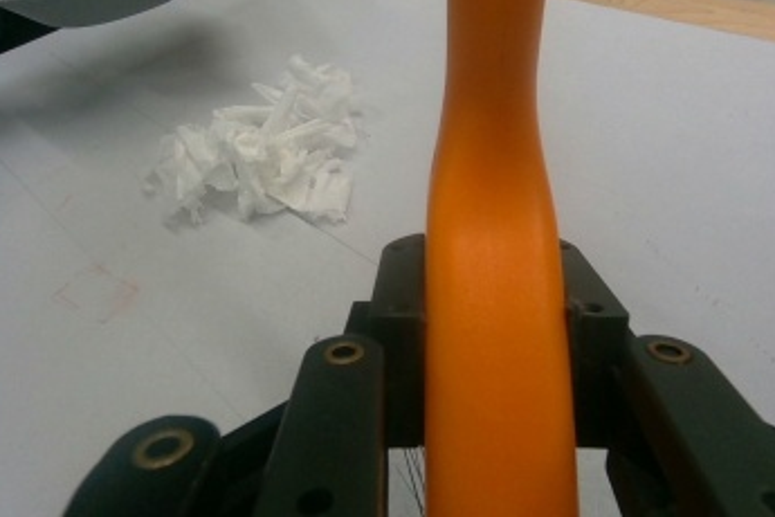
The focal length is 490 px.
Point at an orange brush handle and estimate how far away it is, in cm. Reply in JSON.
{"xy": [502, 437], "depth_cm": 6.9}
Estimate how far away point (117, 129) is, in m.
0.360
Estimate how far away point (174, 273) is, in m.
0.260
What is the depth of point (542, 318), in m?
0.076
